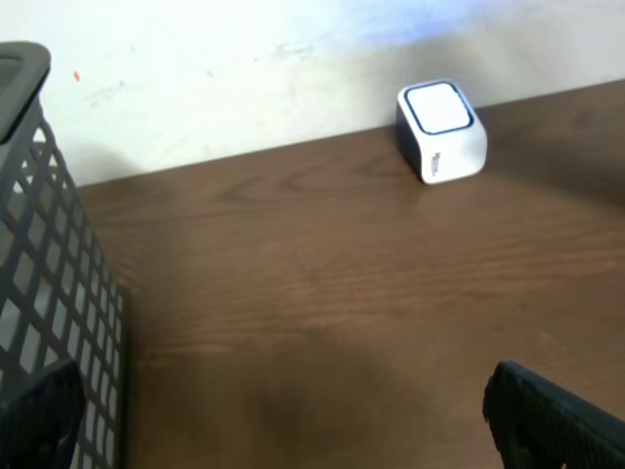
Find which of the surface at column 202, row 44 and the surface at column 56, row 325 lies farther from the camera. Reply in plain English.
I think the surface at column 202, row 44.
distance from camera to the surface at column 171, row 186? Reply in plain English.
Depth: 62.3 cm.
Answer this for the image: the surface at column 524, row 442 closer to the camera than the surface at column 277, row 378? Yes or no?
yes
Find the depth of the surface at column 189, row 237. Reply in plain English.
Maybe 54.2 cm.
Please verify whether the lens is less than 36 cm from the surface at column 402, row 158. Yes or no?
no
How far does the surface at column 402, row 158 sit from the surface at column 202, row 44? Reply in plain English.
Around 31.9 cm, point to point.
